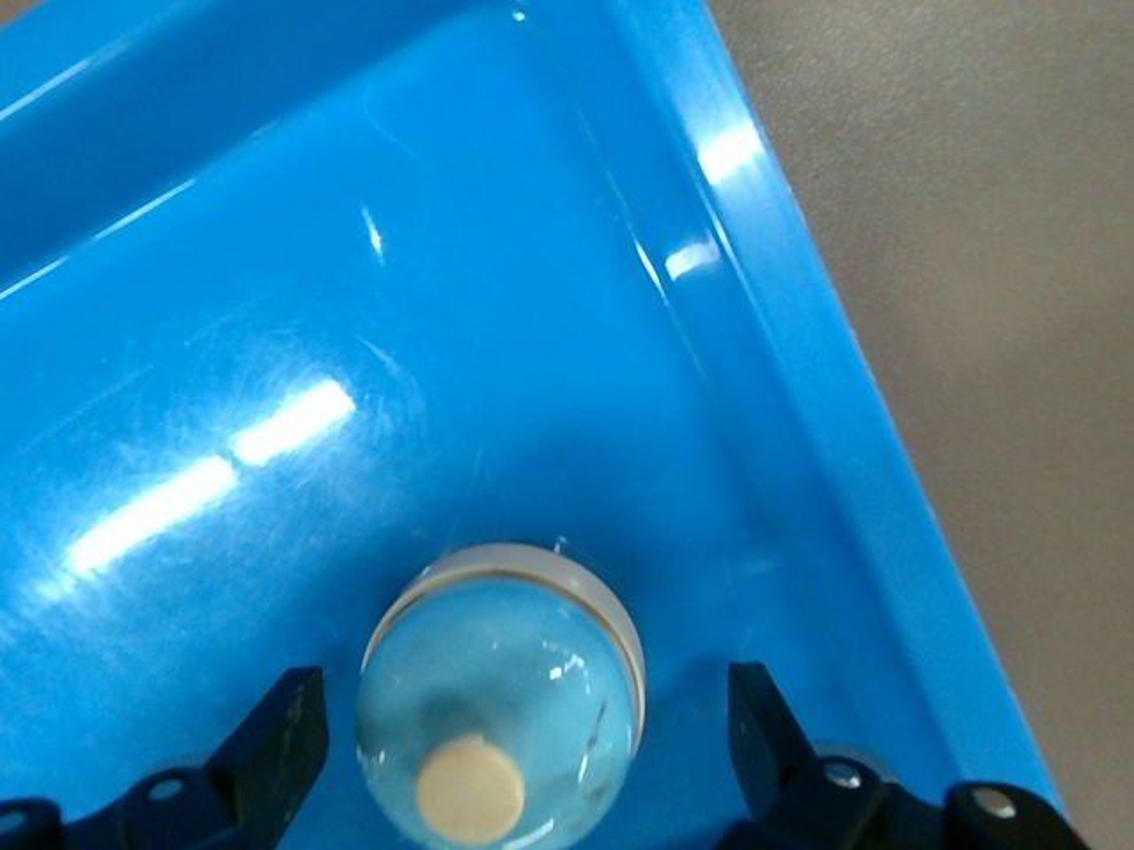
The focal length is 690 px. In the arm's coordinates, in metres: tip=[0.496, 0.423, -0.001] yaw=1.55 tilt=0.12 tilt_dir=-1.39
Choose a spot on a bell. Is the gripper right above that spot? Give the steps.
Bell: pixel (500, 689)
Going straight down, the gripper lands at: (526, 677)
Error right in the picture ≈ 0.003 m
Error up in the picture ≈ 0.017 m
Picture right, in the arm's axes = (cos(yaw), sin(yaw)) = (cos(1.55), sin(1.55)) = (0.021, 1.000)
Picture up, in the arm's axes = (-sin(yaw), cos(yaw)) = (-1.000, 0.021)
Move = error right · picture right + error up · picture up = 0.003 · (0.021, 1.000) + 0.017 · (-1.000, 0.021) = (-0.017, 0.003) m
Goal = tip + move = (0.496, 0.423) + (-0.017, 0.003) = (0.479, 0.426) m
Length of the move = √((-0.017)² + 0.003²) = 0.017 m
Lined up (within 0.02 m)? 0.017 < 0.02, so yes
